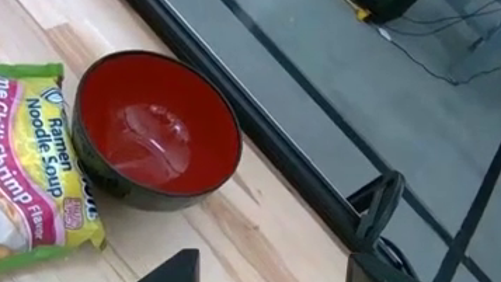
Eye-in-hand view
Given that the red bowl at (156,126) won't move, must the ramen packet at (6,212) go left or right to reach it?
right
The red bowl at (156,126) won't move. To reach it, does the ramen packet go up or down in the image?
up
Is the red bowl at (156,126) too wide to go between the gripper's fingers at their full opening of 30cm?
no
